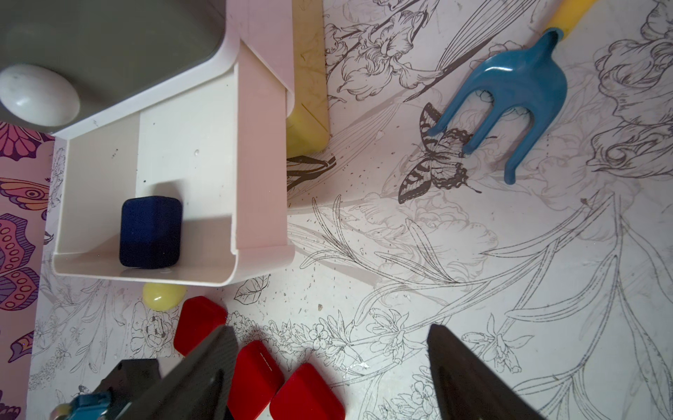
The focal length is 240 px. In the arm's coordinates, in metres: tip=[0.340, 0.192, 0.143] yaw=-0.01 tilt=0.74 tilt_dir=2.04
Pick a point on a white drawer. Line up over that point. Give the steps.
White drawer: pixel (255, 181)
Where the gripper would land: (389, 290)
Gap right in the image ≈ -0.060 m
Gap up in the image ≈ 0.072 m
Image right, in the arm's axes = (cos(yaw), sin(yaw)) = (cos(-0.01), sin(-0.01)) = (1.000, -0.010)
Image up, in the arm's axes = (-sin(yaw), cos(yaw)) = (0.010, 1.000)
Move = gap right × image right + gap up × image up = -0.060 × (1.000, -0.010) + 0.072 × (0.010, 1.000) = (-0.059, 0.073) m
Target = tip + move = (0.340, 0.192) + (-0.059, 0.073) = (0.281, 0.265) m
Distance to move = √((-0.059)² + 0.073²) = 0.094 m
Lined up to begin with (within 0.02 m)? 0.094 ≥ 0.02, so no
